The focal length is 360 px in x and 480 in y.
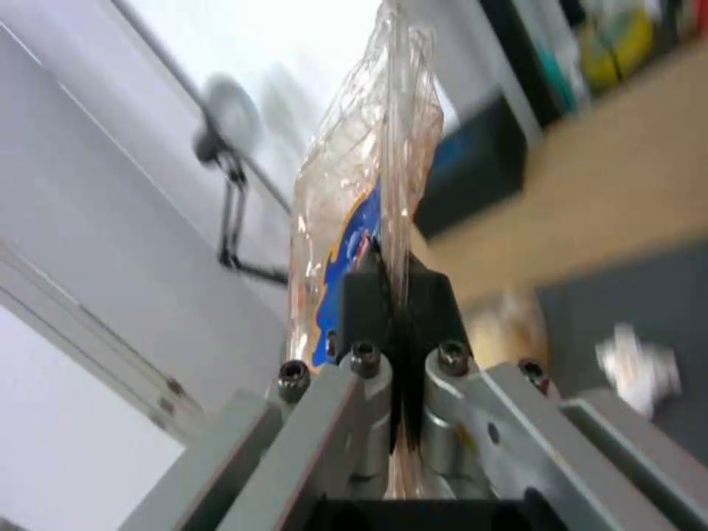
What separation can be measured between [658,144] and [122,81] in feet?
3.920

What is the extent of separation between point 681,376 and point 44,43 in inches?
57.95

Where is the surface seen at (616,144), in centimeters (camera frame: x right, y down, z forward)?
(37.1, -13.1, 50.8)

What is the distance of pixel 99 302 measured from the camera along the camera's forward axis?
1.034m

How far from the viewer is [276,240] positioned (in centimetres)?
113.3

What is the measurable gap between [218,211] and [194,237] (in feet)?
0.601

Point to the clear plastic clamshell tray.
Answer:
(361, 200)

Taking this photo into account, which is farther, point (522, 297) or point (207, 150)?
point (207, 150)

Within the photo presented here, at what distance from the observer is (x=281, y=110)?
0.872m

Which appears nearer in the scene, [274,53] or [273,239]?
[274,53]

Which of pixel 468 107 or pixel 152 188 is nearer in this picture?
pixel 468 107

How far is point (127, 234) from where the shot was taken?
1.124 meters

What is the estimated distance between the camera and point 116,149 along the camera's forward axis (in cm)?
116.4

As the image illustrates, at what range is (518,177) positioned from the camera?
2.029 ft

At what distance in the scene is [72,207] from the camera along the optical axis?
3.403ft

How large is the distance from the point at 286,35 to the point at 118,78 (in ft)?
1.867

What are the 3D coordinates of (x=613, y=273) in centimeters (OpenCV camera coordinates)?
(29.6, 0.6, 41.0)

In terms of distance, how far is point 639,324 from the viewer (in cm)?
35.8
